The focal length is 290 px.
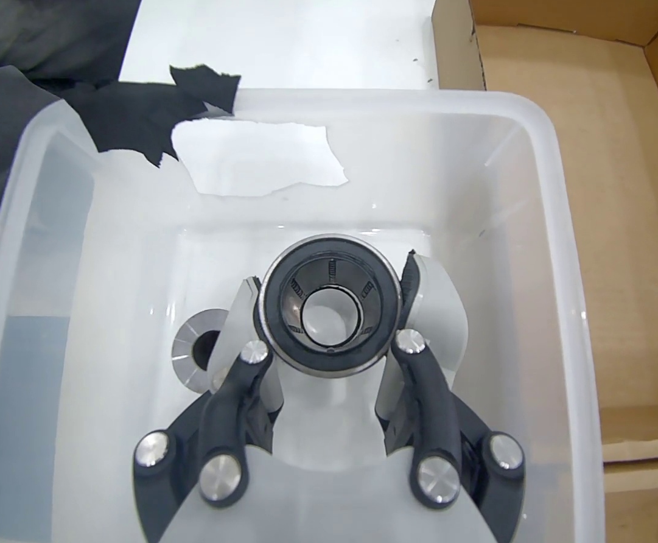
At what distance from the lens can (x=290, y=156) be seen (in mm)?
132

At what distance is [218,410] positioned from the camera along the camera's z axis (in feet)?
0.236

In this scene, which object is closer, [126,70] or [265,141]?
[265,141]

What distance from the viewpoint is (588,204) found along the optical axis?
0.623ft

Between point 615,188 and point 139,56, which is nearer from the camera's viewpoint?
point 615,188

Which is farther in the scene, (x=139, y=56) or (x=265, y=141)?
(x=139, y=56)

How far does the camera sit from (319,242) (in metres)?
0.111

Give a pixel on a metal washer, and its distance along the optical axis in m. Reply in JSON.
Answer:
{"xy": [183, 358], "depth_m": 0.131}

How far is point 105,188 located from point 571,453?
0.213 metres

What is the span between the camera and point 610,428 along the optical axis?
4.84 inches

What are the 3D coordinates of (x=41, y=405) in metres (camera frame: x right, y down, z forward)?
(-0.119, 0.055, 0.116)

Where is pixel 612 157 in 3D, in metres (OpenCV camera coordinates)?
(0.214, -0.087, 0.198)

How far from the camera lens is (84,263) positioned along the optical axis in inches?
5.40

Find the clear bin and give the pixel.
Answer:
(389,95)

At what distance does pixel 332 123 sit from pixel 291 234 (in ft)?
0.312

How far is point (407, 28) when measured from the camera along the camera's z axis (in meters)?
0.239

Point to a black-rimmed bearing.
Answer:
[383, 320]

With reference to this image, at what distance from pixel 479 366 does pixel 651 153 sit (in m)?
0.238

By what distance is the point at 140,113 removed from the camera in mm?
111

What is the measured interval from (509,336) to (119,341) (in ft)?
0.678
